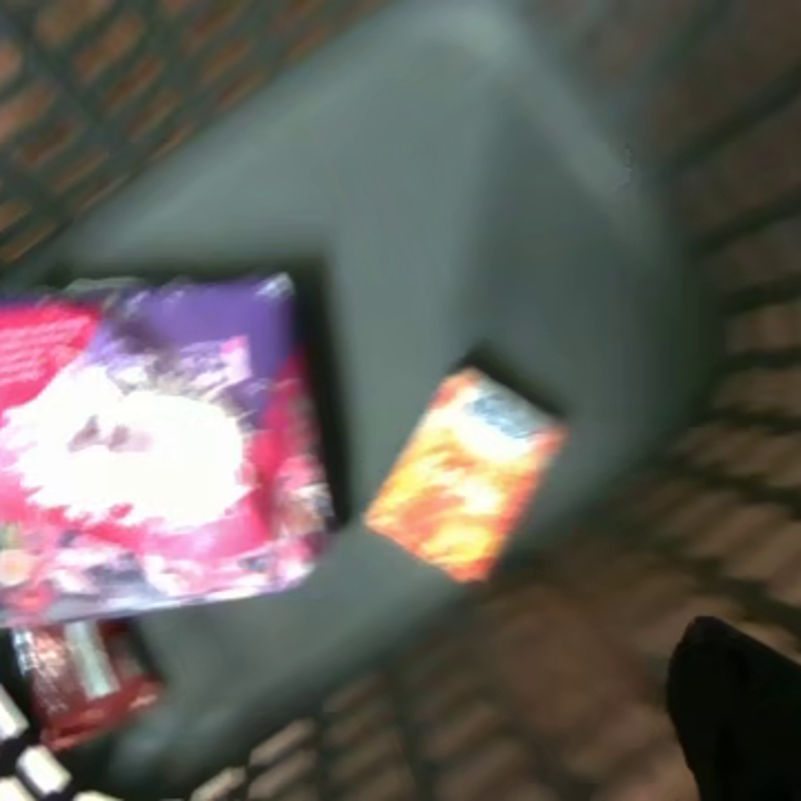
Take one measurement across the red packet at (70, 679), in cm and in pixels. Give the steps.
Actual span ≈ 4.5 cm
Edges: (32, 692), (138, 658)
Span in pixels = sqrt((138 - 32)^2 + (692 - 658)^2) = 111 px
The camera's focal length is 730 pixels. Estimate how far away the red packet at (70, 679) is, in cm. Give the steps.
Distance from the camera = focal length * actual span / span in pixels = 730 * 4.5 / 111 = 29.6 cm
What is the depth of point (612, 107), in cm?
29.9
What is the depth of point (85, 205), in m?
0.301
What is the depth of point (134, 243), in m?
0.318
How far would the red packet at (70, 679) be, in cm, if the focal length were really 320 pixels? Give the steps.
Distance from the camera = focal length * actual span / span in pixels = 320 * 4.5 / 111 = 13.0 cm
